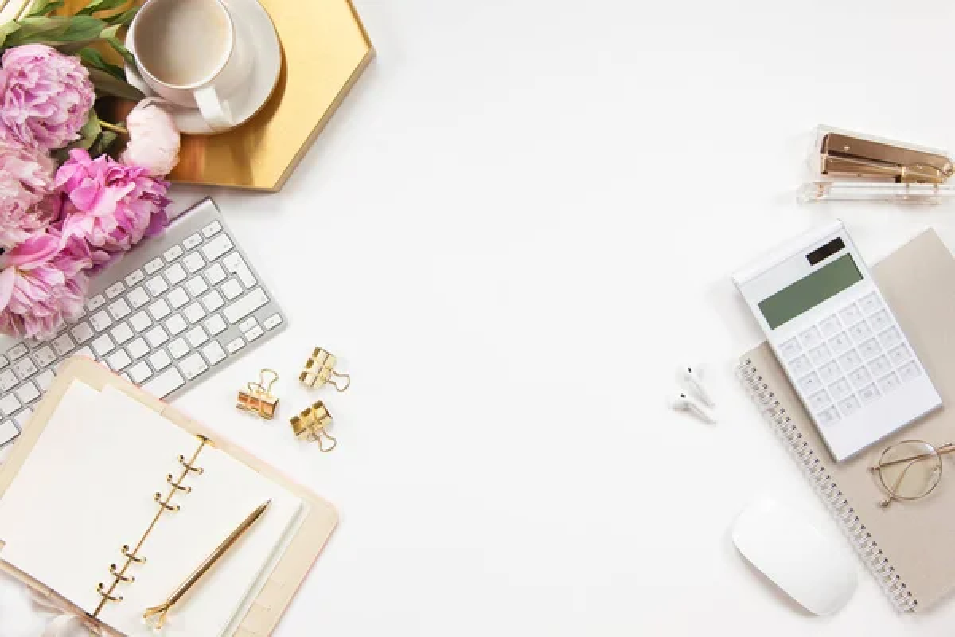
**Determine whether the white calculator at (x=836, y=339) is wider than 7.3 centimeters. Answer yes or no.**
Yes.

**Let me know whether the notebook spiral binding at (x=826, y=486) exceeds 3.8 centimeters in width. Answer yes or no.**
No.

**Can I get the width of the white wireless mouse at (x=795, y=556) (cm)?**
Probably around 5.6 centimeters.

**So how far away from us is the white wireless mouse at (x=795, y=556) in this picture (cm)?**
It's about 119.1 centimeters away.

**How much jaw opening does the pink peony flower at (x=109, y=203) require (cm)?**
Something like 9.2 centimeters.

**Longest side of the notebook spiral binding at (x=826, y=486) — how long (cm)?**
close to 25.3 centimeters

